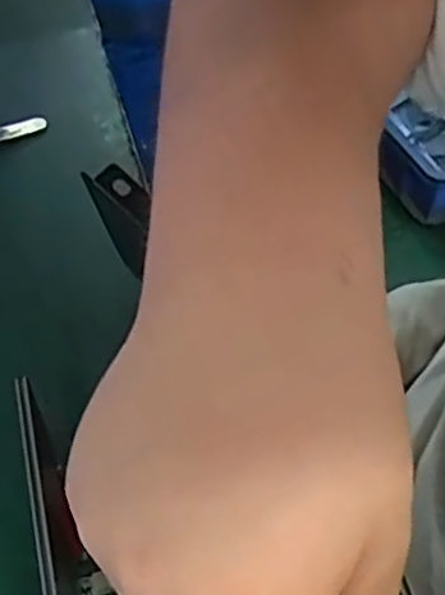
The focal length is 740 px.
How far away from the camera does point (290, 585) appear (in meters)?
0.152

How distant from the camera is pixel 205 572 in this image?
0.150 meters

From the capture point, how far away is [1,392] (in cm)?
31.3

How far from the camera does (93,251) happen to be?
0.386 metres

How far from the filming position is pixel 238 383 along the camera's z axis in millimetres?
169

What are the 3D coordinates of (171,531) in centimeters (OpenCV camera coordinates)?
(-1.1, 5.1, 15.5)

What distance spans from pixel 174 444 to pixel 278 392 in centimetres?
2.7

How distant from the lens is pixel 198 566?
151 mm

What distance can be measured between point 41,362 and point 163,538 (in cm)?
18.5

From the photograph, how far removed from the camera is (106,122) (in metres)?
0.446

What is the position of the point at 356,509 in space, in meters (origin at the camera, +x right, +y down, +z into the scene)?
(0.030, 0.047, 0.159)

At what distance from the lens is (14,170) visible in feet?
1.384

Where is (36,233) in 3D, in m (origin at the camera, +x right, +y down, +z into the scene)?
(-0.095, -0.031, 0.387)

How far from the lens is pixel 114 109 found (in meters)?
0.454

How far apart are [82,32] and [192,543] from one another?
1.388ft
